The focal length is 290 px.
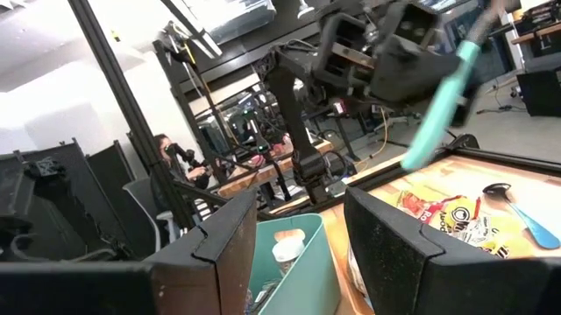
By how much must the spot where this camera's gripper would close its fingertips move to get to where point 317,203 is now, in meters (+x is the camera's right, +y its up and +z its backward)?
(0.093, -0.109, -0.678)

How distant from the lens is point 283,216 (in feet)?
2.713

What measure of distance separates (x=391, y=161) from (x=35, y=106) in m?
4.240

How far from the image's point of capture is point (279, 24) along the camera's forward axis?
4126mm

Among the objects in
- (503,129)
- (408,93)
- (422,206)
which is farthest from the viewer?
(503,129)

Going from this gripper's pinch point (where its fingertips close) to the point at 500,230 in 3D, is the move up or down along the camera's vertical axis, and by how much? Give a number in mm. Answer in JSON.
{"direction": "down", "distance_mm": 51}

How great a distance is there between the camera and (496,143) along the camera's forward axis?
2795mm

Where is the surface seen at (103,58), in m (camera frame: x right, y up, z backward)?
(-0.440, 0.248, -0.708)

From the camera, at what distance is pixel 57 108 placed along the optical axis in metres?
3.472

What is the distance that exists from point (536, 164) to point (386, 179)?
0.320m

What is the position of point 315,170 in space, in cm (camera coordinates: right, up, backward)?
(9.1, -3.4, -74.5)

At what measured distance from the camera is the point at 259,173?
1.851 meters

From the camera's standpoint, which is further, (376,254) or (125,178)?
(125,178)

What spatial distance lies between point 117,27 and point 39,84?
1220 mm

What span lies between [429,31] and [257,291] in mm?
448

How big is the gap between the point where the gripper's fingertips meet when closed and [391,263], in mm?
42

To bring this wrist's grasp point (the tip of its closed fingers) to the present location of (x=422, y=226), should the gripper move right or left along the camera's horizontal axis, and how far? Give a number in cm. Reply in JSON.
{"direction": "right", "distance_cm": 2.6}

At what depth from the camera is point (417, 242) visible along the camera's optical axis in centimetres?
6.5

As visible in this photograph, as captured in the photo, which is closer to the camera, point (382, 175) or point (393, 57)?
point (393, 57)

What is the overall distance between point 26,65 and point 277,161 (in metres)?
3.630

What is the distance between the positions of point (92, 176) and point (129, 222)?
0.699 m

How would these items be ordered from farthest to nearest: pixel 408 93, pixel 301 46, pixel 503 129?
1. pixel 503 129
2. pixel 301 46
3. pixel 408 93

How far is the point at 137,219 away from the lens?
11.282ft

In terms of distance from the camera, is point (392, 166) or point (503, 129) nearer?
point (392, 166)

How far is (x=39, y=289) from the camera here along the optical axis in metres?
0.034

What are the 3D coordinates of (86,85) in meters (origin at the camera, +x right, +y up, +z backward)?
(-2.406, 0.893, -3.517)

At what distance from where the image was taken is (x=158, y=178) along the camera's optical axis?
757 mm
